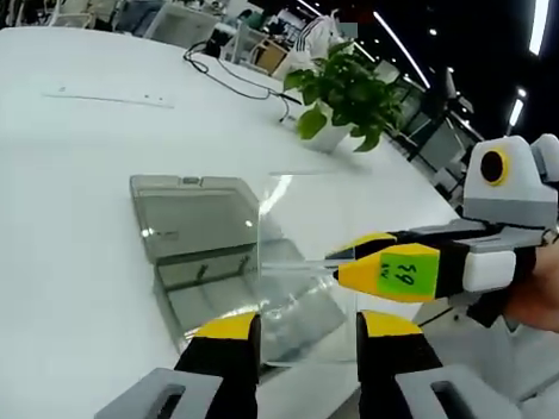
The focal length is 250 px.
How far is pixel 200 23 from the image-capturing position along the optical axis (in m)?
1.506

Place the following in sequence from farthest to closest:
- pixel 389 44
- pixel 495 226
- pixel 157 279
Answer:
pixel 389 44
pixel 157 279
pixel 495 226

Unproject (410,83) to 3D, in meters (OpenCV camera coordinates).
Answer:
(2.758, -2.720, 4.378)

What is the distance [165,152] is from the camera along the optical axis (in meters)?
0.353

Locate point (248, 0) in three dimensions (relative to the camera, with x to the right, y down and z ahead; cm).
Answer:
(-53.9, -296.0, 265.1)

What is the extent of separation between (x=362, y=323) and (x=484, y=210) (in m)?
0.131

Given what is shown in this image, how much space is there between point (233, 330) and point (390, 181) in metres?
0.945

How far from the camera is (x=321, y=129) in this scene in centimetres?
63.2

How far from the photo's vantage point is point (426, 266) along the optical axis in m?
0.099

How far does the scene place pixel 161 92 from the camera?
482 millimetres

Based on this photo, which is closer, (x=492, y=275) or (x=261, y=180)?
(x=492, y=275)

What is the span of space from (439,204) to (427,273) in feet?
4.538

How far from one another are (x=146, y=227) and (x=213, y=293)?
92mm

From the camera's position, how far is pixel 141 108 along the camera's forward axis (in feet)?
1.305

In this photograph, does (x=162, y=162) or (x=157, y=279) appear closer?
(x=157, y=279)

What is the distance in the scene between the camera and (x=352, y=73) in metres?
0.578

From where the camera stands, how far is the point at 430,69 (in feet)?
12.903

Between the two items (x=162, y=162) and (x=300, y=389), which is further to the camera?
(x=162, y=162)

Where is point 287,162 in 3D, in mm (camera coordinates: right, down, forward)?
(18, -103, 547)

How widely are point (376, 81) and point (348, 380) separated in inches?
25.70

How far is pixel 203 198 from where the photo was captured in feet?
0.971

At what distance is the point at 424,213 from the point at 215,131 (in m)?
0.832

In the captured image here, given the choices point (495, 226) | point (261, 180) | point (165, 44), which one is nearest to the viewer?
point (495, 226)
